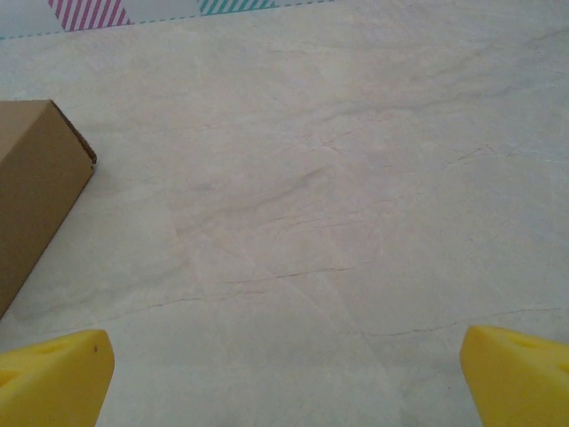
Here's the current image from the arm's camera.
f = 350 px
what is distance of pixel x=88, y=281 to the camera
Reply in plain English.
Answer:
I'd say 18.7 cm.
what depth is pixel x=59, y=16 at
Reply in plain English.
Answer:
Maybe 41.4 cm.
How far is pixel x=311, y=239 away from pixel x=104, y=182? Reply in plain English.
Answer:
Close to 14.7 cm.
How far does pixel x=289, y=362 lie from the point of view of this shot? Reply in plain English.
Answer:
That's 14.9 cm.
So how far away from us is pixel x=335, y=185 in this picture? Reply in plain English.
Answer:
Its depth is about 20.7 cm.
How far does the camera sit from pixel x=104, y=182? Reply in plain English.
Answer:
Somewhere near 23.3 cm.
